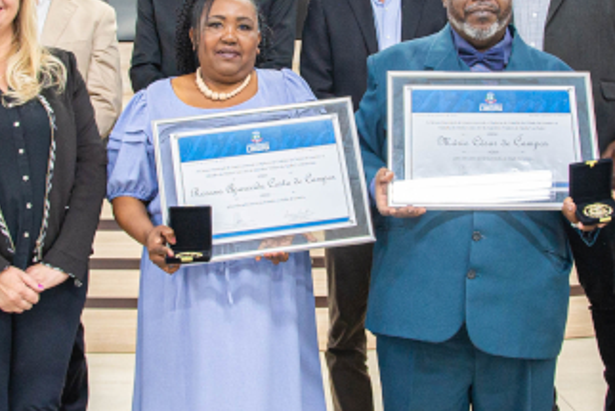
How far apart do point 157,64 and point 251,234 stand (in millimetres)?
888

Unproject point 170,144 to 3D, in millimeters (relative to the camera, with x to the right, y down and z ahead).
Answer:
(-326, -149, 2104)

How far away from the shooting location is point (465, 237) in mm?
2131

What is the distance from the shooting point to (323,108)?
211 cm

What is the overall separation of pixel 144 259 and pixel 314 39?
90 centimetres

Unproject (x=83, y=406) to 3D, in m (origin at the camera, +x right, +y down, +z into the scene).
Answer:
(-0.70, 0.62, 2.85)

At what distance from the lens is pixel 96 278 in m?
4.85

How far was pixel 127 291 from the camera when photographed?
4.85 m

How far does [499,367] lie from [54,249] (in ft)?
3.73

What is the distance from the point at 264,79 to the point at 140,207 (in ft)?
1.50

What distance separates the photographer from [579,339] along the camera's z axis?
493 cm

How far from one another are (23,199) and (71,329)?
358 millimetres

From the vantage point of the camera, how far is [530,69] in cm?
216

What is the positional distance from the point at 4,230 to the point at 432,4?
1.46 meters

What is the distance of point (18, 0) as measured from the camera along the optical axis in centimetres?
223

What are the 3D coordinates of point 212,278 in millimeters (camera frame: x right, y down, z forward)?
(-233, 176, 2211)

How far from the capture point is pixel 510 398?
2.20 m

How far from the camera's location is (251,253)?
82.1 inches
